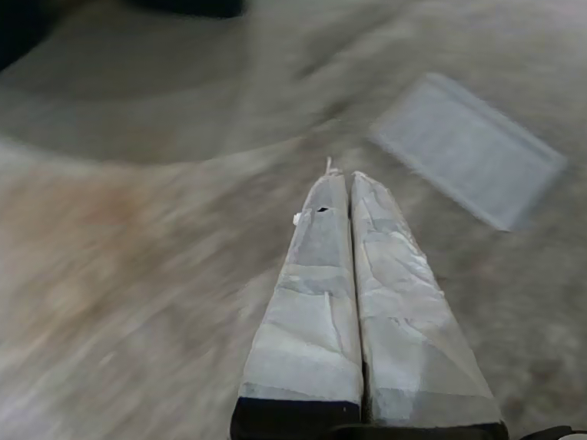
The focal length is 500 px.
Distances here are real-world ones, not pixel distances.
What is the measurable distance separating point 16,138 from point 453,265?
72.1cm

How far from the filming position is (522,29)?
3.092 ft

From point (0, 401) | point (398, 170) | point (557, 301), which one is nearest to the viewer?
point (0, 401)

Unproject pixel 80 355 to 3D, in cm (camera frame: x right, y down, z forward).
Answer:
(-28.7, 18.3, 67.4)

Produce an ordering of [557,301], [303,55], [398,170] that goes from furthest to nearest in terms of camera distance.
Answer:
1. [303,55]
2. [398,170]
3. [557,301]

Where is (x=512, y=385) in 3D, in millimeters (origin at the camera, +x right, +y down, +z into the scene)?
(295, 224, 669)

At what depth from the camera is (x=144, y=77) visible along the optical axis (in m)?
0.869

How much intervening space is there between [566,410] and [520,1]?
0.764 meters

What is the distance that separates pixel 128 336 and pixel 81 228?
18.5cm

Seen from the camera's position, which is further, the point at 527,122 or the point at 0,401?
the point at 527,122

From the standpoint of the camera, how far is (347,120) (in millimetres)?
841

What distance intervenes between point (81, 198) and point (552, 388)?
0.733 meters

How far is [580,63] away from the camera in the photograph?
2.988 ft

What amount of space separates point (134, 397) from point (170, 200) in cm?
28.7

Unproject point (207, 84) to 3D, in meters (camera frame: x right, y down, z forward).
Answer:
(-0.151, -0.235, 0.866)

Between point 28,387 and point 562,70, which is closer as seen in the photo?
point 28,387

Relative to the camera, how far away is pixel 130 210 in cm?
76.4

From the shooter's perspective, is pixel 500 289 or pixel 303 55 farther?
pixel 303 55

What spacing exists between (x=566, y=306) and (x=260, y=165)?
50.4 centimetres

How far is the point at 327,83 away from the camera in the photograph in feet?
2.869

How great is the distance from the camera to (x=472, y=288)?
724mm

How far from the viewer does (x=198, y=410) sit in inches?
25.48

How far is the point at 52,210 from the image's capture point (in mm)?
760
